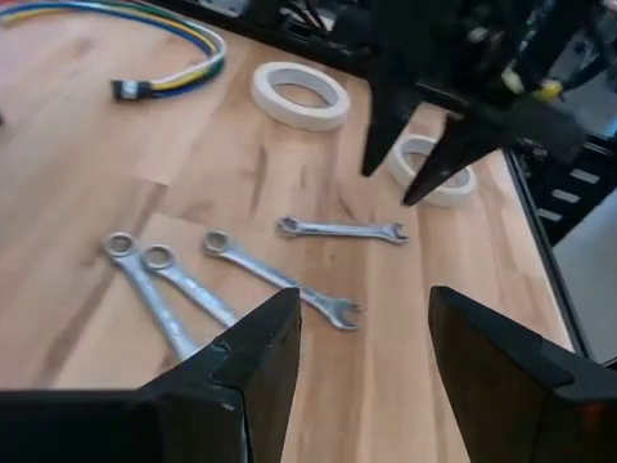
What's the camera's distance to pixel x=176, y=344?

252 mm.

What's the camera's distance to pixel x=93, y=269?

273 mm.

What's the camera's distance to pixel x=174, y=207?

327 mm.

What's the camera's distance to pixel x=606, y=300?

1702 mm.

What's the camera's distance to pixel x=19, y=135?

334 mm.

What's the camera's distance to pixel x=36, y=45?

422 mm.

